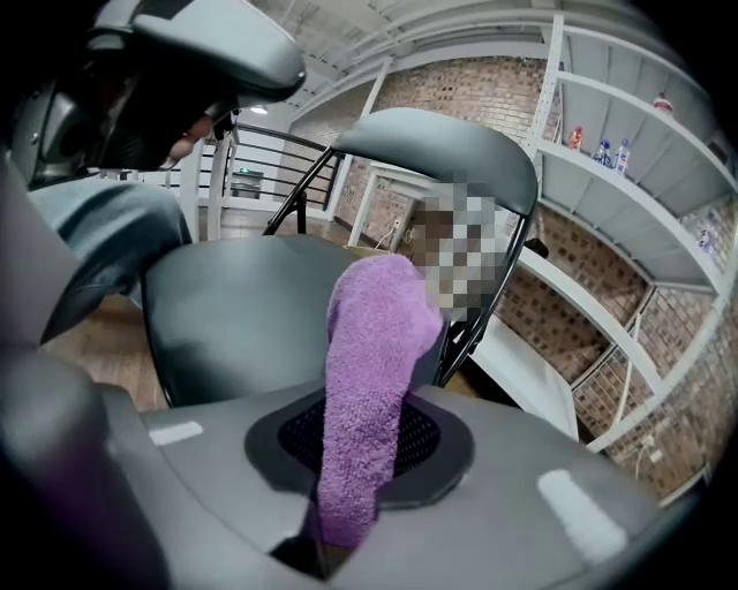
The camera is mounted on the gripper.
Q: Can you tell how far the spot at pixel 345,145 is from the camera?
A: 32.6 cm
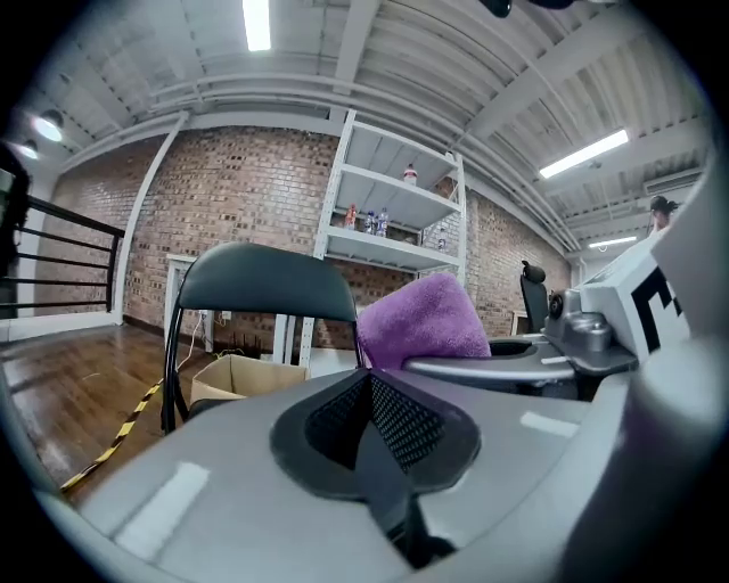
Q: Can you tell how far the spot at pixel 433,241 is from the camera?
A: 179.7 cm
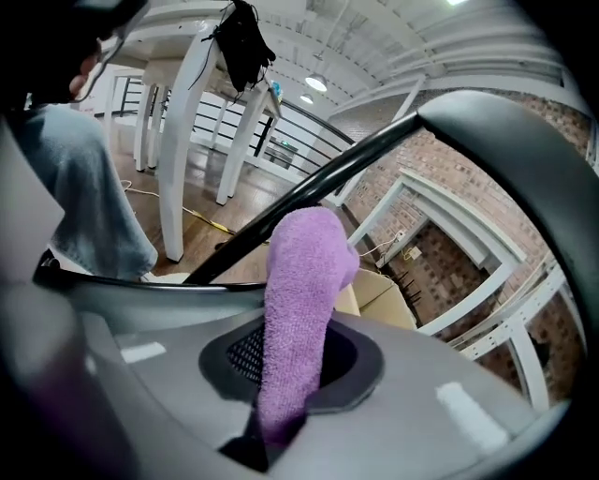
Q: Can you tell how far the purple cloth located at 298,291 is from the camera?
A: 6.3 cm
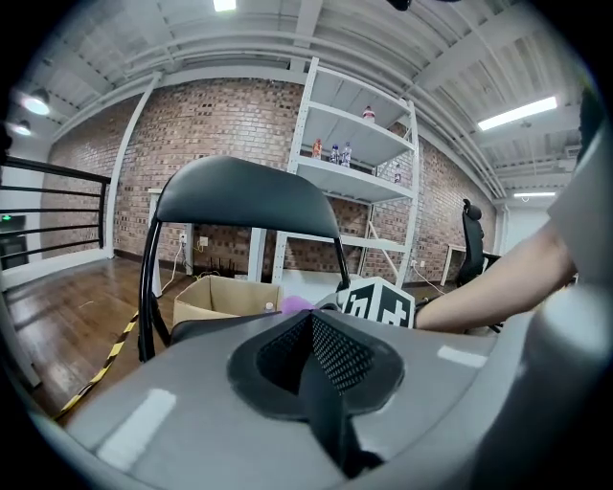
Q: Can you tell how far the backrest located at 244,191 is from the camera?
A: 30.4 cm
